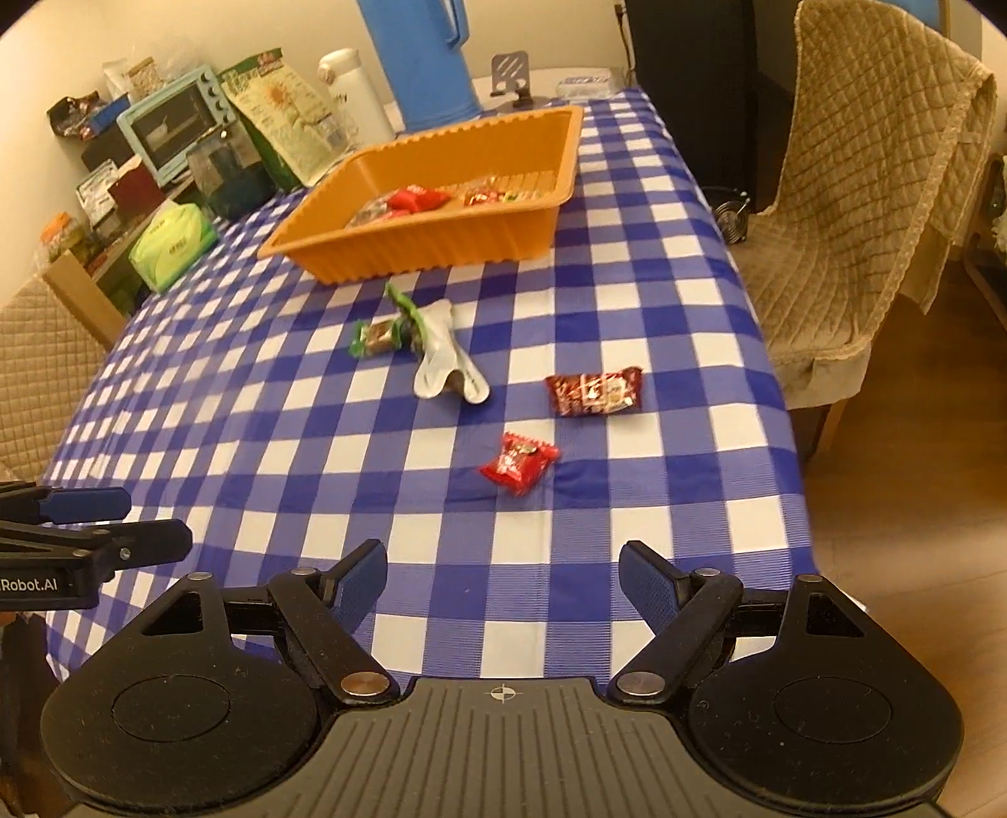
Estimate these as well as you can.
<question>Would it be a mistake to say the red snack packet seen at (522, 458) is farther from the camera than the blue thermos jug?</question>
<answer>yes</answer>
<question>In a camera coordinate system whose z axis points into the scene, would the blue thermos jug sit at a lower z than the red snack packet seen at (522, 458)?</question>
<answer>no</answer>
